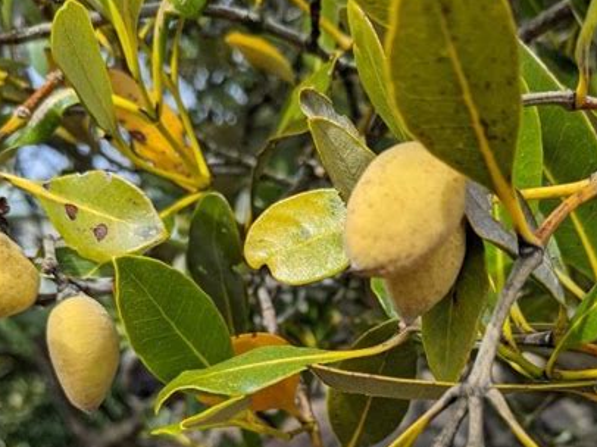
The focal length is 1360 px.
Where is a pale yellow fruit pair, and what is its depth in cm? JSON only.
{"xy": [408, 227], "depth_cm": 23.9}
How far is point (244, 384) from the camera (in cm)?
28.5
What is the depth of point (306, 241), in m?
0.308
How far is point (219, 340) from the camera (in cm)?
34.8
